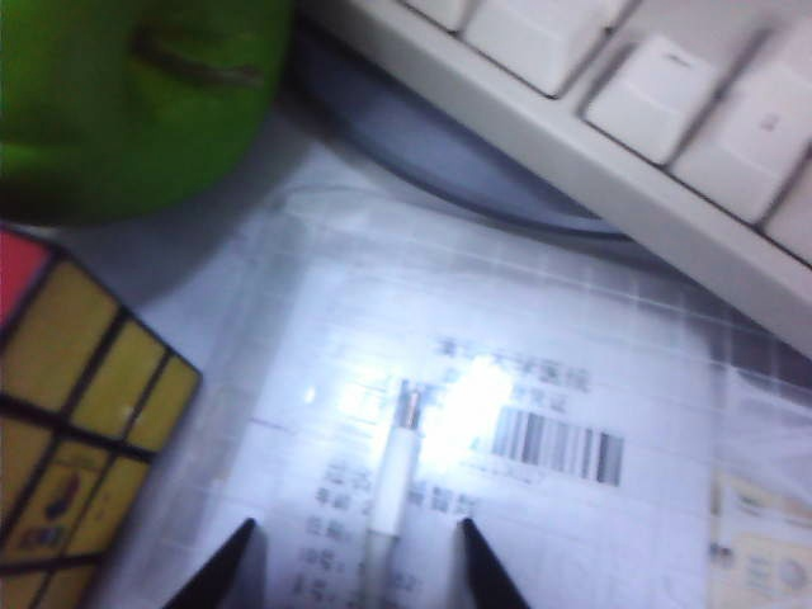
With respect to the fingers, the keyboard seen at (x=664, y=111) is located on the right.
To point straight at the keyboard seen at (x=664, y=111), the robot's hand shifts in its camera picture up.
